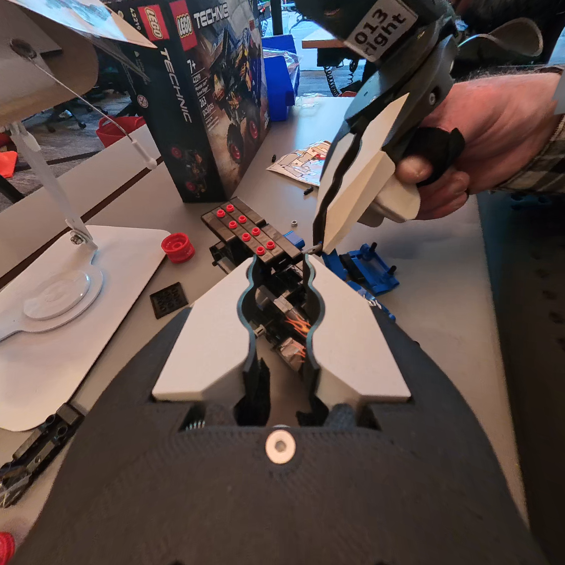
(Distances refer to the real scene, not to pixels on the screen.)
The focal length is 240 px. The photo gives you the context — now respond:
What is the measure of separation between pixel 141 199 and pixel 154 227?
0.272 feet

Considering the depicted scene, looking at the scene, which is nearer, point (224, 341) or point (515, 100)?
point (224, 341)

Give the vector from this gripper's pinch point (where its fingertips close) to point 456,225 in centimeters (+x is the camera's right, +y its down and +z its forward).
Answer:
(19.6, -4.8, 11.6)

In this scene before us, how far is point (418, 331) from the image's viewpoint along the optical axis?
0.650 ft

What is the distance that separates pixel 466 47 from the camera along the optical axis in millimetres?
382

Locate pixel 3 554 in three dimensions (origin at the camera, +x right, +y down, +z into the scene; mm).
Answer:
(-160, 156, 136)

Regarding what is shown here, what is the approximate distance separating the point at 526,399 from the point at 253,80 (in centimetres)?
49.2

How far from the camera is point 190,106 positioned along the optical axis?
0.816 ft

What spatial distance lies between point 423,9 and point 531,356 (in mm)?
238

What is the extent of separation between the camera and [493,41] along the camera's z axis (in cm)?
34.7

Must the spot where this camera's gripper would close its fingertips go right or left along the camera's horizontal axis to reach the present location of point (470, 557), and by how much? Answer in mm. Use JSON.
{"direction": "right", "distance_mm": 29}

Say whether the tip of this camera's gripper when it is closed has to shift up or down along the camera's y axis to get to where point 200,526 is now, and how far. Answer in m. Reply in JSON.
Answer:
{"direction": "down", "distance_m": 0.056}

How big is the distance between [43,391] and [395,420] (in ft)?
0.877

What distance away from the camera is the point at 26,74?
0.156 metres

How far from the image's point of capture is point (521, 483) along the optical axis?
5.40 inches

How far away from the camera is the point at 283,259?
0.503ft

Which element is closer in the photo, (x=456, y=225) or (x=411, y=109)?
(x=411, y=109)

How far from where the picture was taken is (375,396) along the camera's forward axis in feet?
0.205

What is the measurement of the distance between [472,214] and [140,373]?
0.351 meters

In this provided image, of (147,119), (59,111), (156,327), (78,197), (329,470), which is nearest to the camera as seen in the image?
(329,470)

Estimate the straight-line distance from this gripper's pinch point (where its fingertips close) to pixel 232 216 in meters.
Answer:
0.051

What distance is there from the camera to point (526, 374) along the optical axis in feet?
0.527

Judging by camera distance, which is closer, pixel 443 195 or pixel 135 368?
pixel 135 368

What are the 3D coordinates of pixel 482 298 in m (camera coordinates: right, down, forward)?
(0.177, 0.014, 0.210)

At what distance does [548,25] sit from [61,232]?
2070 millimetres

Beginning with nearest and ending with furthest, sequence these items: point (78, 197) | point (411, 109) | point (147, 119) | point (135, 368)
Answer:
1. point (135, 368)
2. point (411, 109)
3. point (147, 119)
4. point (78, 197)

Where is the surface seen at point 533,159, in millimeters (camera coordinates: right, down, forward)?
(190, -93, 179)
